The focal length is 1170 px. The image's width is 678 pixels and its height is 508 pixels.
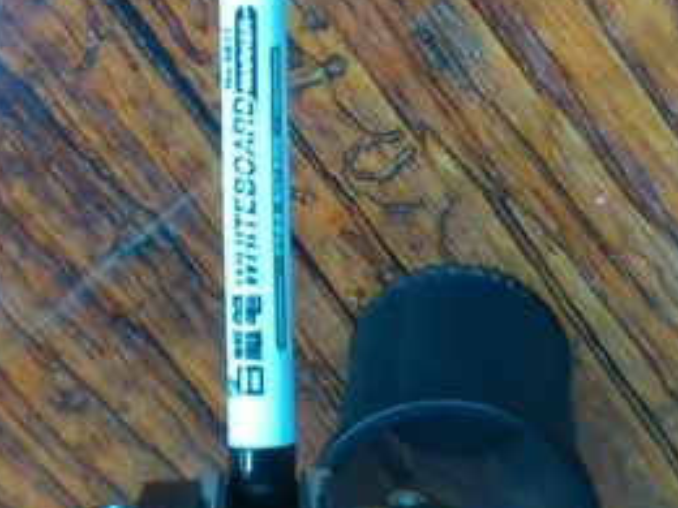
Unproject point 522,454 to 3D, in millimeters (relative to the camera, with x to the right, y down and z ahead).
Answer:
(71, 78, 471)

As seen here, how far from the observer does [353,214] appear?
43.3cm

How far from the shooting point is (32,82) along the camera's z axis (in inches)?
16.66

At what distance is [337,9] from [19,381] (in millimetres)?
206

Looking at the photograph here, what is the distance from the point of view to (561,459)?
35.3 centimetres

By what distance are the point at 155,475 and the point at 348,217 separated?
14.6 centimetres

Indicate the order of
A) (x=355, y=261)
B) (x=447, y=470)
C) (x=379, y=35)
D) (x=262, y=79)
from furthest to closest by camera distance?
1. (x=447, y=470)
2. (x=355, y=261)
3. (x=379, y=35)
4. (x=262, y=79)

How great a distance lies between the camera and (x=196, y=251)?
44.6 centimetres

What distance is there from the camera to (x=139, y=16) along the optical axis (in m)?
0.408

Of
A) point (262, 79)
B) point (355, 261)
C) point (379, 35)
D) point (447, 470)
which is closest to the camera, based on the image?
point (262, 79)

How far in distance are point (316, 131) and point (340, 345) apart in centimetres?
8.9

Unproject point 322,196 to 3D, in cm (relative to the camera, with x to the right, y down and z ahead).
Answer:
(-0.6, -2.1, 43.1)

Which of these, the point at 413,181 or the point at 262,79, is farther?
the point at 413,181

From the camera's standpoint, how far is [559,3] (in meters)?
0.391

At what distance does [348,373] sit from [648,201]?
0.121 meters

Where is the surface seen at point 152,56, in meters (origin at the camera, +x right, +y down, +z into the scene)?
(-0.067, -0.071, 0.414)

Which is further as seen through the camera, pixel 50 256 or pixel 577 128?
pixel 50 256

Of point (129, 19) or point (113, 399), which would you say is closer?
point (129, 19)

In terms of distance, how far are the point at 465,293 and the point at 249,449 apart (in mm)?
275

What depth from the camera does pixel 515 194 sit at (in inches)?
16.65

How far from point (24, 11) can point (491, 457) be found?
24.7 centimetres

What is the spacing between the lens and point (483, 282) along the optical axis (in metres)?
0.429

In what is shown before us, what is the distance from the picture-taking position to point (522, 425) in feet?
1.148
